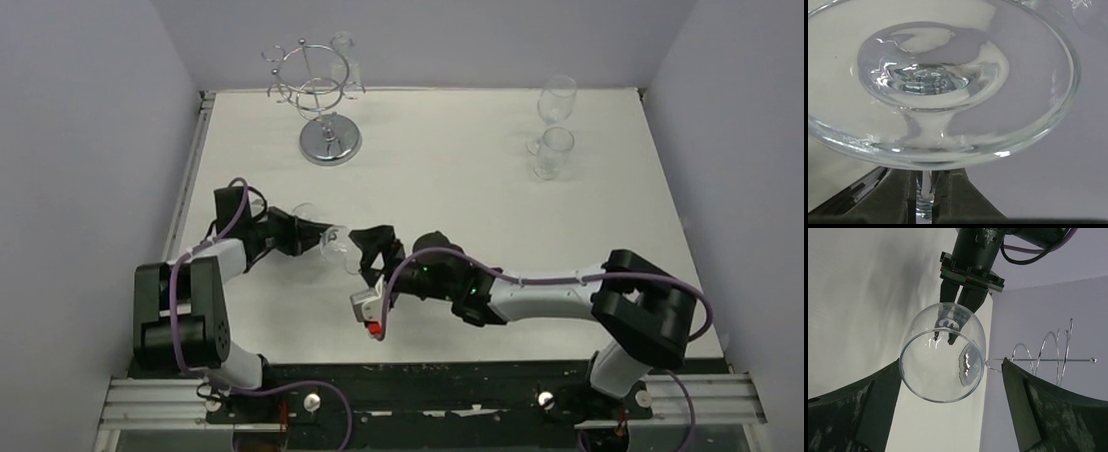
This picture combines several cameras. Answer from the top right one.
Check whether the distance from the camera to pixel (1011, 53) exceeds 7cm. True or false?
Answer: True.
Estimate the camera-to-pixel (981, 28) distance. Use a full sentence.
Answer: From where the picture was taken, pixel (981, 28) is about 15.8cm away.
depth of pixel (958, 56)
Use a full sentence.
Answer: The distance between the lens and pixel (958, 56) is 15.0cm.
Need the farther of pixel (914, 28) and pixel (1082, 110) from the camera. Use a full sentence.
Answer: Of pixel (914, 28) and pixel (1082, 110), the one sitting further away is pixel (1082, 110).
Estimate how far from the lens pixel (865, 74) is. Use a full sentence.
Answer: The camera sees pixel (865, 74) at a depth of 13.6cm.
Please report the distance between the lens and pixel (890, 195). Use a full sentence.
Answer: Pixel (890, 195) appears at a camera distance of 9.0cm.
